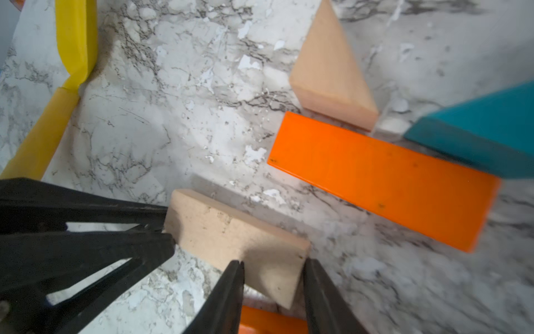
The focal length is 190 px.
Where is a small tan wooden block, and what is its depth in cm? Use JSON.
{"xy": [221, 234], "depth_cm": 9.9}
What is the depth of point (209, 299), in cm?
7.0
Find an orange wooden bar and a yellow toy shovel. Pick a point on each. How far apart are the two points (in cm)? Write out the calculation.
Orange wooden bar: pixel (436, 196), depth ≈ 7.1 cm
Yellow toy shovel: pixel (76, 34), depth ≈ 17.9 cm
Gap across the image ≈ 27.8 cm
Depth gap = 17.9 - 7.1 = 10.8 cm
Distance = sqrt(gap across the image^2 + depth gap^2) = sqrt(27.8^2 + 10.8^2) = 29.8 cm
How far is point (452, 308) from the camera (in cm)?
7.6
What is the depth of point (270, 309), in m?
0.104
